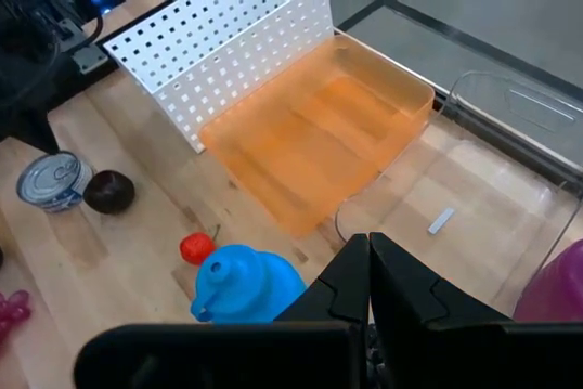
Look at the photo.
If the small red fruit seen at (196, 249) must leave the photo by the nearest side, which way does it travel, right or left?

Left

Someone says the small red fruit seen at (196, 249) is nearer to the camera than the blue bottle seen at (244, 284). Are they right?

No

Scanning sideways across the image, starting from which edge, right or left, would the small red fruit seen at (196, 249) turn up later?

Right

